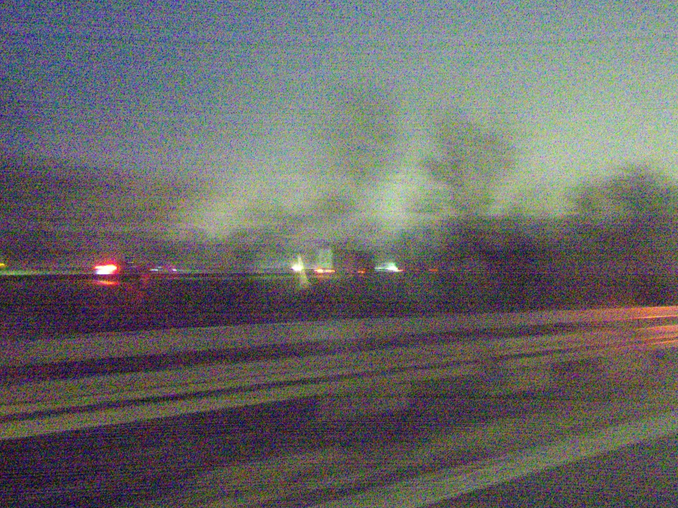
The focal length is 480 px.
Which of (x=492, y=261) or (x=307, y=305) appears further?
(x=492, y=261)

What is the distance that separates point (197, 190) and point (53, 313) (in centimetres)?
298

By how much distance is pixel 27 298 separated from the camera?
6710 mm

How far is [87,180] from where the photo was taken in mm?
7461

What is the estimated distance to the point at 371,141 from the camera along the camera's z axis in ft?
31.5

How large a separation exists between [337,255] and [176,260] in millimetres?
3774

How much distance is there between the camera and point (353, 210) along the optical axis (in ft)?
37.8

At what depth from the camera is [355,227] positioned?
37.3 ft

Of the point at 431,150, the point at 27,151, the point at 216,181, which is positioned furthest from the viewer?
the point at 431,150

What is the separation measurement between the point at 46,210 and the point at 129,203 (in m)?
1.62

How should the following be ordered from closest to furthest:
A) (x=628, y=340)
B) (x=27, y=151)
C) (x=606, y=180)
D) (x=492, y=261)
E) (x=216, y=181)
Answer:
(x=628, y=340)
(x=27, y=151)
(x=216, y=181)
(x=492, y=261)
(x=606, y=180)

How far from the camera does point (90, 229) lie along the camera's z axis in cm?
826

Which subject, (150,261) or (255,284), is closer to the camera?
(150,261)

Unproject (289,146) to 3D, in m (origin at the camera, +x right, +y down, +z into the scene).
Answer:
(-0.96, -2.06, 9.70)

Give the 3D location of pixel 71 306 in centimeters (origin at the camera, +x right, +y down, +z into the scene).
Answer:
(-435, 82, 821)

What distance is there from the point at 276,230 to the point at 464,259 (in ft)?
16.1

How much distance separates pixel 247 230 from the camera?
40.1 feet

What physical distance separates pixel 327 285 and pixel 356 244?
127 cm

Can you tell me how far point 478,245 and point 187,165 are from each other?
9089mm

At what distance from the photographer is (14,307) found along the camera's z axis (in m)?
6.69

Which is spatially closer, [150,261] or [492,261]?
[150,261]

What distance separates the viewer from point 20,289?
25.5 ft

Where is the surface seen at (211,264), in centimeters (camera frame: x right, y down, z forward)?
(-267, 22, 1046)
